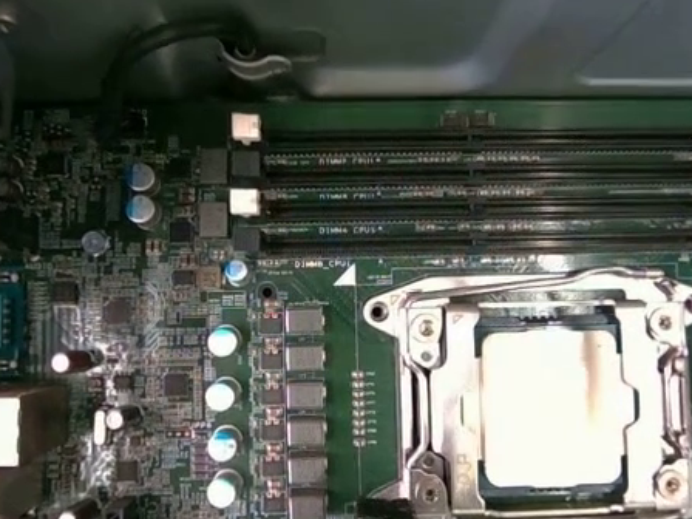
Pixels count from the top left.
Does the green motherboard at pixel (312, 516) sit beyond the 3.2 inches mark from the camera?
yes
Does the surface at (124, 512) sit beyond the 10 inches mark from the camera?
no
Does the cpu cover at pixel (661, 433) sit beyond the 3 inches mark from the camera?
yes
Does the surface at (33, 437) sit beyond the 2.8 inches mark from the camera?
yes
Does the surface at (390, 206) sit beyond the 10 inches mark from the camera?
no
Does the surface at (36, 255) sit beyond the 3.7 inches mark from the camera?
yes
